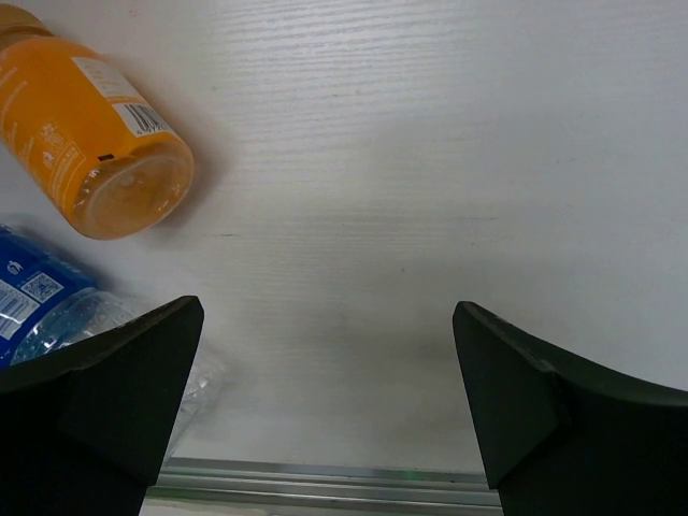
Do you have the blue-labelled bottle in sight? Answer yes or no.
Yes

How far is it from the fingertips to the metal rail near (324, 477), in cm? Round it. Spell it out.
Nineteen centimetres

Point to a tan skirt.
Tan skirt not visible

What's the along-axis gap between the gripper tips and the orange bottle, in cm? Round it. Spell it out.
Six centimetres

